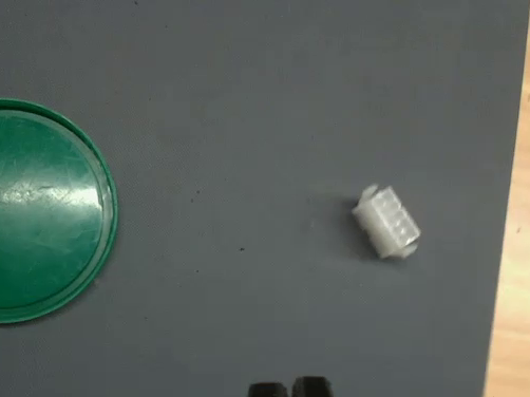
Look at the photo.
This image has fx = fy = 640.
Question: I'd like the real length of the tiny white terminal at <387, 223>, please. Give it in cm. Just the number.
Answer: 3

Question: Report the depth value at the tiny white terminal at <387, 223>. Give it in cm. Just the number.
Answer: 25

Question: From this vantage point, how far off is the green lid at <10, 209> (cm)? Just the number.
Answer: 25

